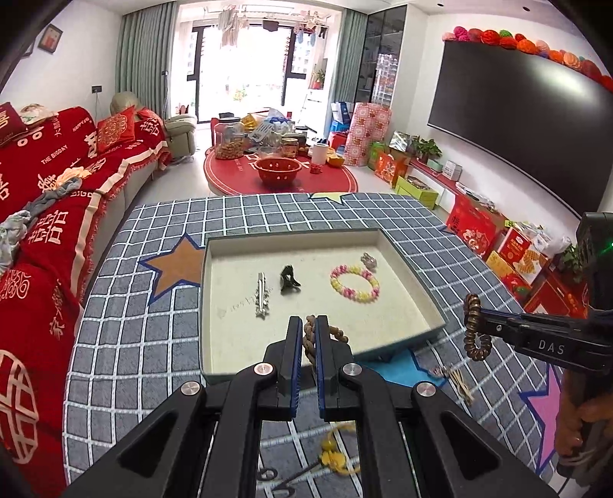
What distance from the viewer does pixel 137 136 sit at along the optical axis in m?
1.375

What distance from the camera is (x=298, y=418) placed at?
0.630 feet

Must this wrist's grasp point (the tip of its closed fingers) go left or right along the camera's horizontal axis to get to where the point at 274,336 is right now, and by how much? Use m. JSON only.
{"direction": "left", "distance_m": 0.039}

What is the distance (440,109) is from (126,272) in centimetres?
260.3

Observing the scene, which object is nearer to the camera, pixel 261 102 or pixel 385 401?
pixel 385 401

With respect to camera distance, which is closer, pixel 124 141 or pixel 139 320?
pixel 139 320

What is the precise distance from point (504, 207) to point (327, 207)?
6.163 ft

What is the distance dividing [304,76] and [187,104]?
231.4 centimetres

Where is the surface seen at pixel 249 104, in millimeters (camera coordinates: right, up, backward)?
(-1148, 3020, -3688)

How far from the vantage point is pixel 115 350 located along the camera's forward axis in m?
0.202

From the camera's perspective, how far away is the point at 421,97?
1.998 meters

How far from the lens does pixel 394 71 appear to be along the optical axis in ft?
6.283

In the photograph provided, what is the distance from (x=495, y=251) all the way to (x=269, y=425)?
1.574 metres

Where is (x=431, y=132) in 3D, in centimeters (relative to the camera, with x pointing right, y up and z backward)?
(132.9, 140.4, -203.2)

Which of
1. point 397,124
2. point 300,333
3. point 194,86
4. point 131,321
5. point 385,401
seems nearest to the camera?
point 385,401

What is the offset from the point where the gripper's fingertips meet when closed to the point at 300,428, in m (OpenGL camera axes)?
(-0.008, -0.123, -0.054)

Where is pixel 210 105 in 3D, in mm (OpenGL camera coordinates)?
(-1869, 2976, -3468)

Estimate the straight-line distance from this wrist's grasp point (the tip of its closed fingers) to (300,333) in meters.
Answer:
0.025

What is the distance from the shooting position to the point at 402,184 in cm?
199.5

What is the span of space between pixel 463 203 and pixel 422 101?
151.1 cm

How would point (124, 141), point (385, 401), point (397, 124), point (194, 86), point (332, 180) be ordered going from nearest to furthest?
point (385, 401)
point (332, 180)
point (124, 141)
point (397, 124)
point (194, 86)

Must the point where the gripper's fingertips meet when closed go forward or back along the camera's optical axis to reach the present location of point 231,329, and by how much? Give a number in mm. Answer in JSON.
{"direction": "forward", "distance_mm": 126}

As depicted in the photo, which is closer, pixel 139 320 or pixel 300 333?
pixel 300 333

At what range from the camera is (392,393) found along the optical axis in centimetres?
7.0

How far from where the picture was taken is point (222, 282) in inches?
12.13

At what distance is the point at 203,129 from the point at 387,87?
3331 mm

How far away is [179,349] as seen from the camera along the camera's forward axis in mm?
226
